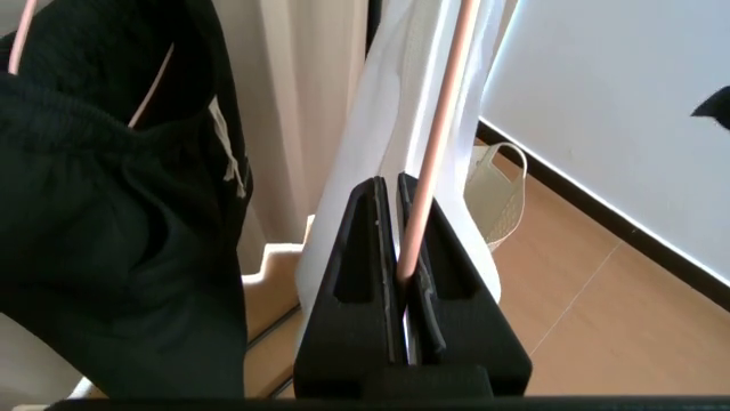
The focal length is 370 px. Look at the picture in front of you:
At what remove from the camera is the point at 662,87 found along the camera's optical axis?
3.678 feet

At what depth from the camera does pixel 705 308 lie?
1.288 m

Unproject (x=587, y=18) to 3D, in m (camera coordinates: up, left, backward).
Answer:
(0.603, -0.732, -1.190)

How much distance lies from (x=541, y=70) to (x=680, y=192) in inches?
24.77

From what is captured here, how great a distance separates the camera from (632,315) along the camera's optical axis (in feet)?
4.144

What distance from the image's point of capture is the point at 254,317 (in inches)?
47.56

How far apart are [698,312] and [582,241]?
16.46 inches

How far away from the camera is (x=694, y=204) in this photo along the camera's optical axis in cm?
120.7

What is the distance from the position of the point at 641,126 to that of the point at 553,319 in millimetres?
705

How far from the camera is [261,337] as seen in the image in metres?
1.160

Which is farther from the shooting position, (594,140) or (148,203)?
(594,140)

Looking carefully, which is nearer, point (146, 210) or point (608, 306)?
point (146, 210)

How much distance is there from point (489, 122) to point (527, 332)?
94.2cm

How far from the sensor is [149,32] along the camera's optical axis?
1.216 feet

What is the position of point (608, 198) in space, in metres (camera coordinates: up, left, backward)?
(0.029, -0.964, -1.439)

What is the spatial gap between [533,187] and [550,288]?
0.499m

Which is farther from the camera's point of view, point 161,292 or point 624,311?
point 624,311

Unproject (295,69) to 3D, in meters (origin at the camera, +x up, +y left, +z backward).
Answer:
(0.283, 0.136, -0.771)

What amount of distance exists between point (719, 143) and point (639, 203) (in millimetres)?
325

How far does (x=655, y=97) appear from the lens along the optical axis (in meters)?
1.148

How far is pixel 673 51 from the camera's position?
3.467 ft
